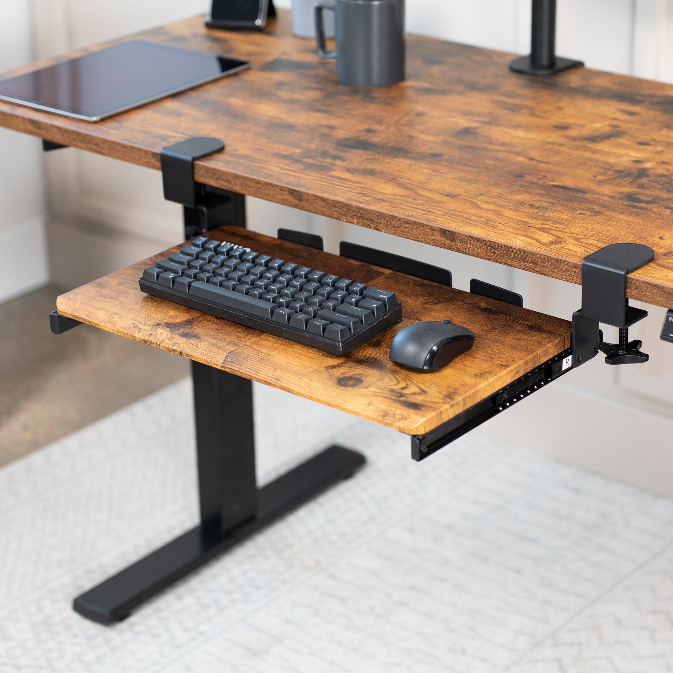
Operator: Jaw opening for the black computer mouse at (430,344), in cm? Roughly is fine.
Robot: 5
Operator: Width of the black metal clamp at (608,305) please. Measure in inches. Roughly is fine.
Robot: 3
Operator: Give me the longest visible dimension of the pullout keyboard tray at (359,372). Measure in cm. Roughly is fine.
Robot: 57
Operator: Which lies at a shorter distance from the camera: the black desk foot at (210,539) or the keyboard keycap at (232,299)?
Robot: keyboard keycap
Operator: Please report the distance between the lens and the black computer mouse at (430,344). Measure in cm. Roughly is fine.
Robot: 159
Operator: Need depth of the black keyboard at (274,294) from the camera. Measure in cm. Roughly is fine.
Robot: 170
